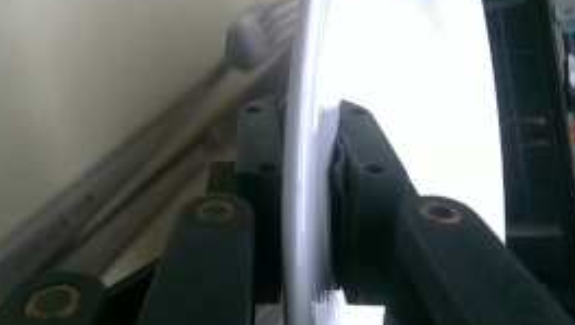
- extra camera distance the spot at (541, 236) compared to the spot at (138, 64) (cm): 142.7
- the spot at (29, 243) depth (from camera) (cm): 13.0
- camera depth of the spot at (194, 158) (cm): 18.4
